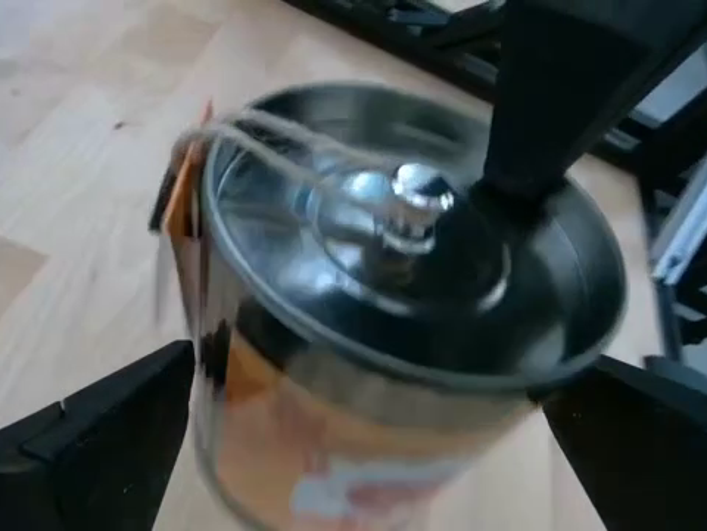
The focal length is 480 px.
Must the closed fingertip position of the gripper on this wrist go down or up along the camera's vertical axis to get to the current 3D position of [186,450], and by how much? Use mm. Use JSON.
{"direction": "down", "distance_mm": 59}

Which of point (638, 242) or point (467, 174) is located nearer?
point (467, 174)

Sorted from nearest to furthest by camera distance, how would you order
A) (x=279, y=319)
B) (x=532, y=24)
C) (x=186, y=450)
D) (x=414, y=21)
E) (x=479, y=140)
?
(x=279, y=319) < (x=532, y=24) < (x=479, y=140) < (x=186, y=450) < (x=414, y=21)

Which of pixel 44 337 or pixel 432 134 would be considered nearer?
pixel 432 134

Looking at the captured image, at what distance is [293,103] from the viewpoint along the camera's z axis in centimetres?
10.5

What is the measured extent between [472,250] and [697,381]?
31.8 cm

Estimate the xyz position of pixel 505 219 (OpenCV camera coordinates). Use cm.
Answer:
(3.3, -1.0, 10.8)

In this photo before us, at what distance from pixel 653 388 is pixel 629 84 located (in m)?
0.054

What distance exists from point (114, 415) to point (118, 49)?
304 millimetres

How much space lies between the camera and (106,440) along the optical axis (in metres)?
0.068

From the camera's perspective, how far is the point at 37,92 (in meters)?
0.259

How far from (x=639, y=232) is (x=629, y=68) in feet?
1.225

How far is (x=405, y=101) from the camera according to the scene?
0.370 ft

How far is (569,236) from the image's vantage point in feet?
0.355

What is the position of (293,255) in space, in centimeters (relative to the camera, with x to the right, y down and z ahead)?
(-1.1, -0.2, 9.0)

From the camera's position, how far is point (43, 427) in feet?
0.208

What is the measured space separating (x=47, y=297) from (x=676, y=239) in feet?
1.419

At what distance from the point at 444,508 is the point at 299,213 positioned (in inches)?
7.55

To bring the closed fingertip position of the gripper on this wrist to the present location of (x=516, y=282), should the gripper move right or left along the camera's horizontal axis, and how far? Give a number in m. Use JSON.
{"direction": "right", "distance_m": 0.032}

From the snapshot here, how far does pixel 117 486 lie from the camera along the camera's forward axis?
0.071 m

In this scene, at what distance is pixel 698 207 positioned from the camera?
384 millimetres

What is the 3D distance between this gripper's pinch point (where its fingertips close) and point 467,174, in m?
0.048

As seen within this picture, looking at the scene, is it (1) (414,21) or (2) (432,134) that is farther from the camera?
(1) (414,21)

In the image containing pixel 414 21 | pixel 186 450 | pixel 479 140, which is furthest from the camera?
pixel 414 21

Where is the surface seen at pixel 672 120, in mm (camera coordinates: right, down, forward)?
(266, -122, 420)

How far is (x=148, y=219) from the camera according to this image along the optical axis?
246 millimetres

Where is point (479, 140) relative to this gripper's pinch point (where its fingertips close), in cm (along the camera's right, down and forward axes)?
(2.8, -5.0, 0.6)
